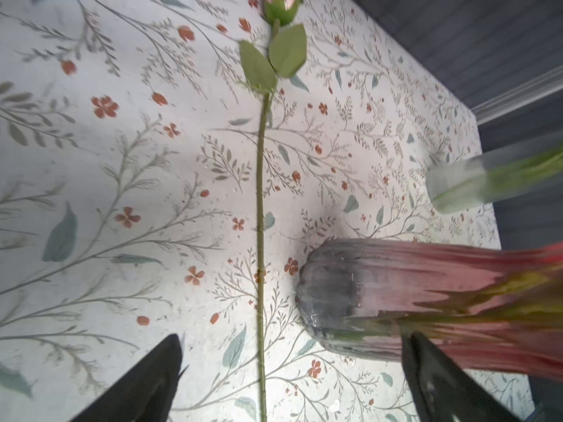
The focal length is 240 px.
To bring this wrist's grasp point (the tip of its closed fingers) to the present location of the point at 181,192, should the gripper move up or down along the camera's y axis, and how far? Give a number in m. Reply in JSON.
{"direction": "up", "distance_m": 0.065}

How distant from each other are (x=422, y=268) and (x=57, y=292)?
8.98 inches

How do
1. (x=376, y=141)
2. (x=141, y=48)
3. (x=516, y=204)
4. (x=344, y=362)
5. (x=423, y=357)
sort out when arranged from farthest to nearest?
1. (x=516, y=204)
2. (x=376, y=141)
3. (x=344, y=362)
4. (x=141, y=48)
5. (x=423, y=357)

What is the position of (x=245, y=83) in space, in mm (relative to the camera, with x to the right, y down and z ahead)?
(-38, -127, 255)

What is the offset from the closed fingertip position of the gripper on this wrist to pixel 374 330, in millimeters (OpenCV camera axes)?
(64, 31, 76)

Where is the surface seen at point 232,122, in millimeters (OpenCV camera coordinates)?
(-48, -81, 236)

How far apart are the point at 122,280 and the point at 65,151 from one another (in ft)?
0.29

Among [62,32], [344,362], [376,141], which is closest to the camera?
[62,32]

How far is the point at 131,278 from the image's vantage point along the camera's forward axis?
0.17 meters

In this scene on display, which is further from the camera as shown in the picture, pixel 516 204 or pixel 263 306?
pixel 516 204

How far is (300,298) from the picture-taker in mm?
224

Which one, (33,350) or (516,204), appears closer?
(33,350)

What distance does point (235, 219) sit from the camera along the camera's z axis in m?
0.22

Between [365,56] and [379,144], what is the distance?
6.01 inches

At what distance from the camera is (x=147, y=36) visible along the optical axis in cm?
20.9

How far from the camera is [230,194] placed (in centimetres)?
22.1

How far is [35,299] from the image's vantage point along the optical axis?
0.14 meters

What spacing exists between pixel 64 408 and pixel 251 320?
0.394ft

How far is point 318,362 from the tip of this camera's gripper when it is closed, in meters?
0.17

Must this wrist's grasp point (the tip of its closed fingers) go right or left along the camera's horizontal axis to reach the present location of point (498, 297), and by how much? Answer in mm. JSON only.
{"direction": "right", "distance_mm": 111}

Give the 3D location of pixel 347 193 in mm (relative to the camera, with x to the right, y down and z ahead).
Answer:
(88, -22, 307)

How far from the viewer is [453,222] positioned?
459 mm

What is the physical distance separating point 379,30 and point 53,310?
1.902 feet

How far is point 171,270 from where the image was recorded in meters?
0.18

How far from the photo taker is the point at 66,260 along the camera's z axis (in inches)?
6.11

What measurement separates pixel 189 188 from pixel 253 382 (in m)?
0.16
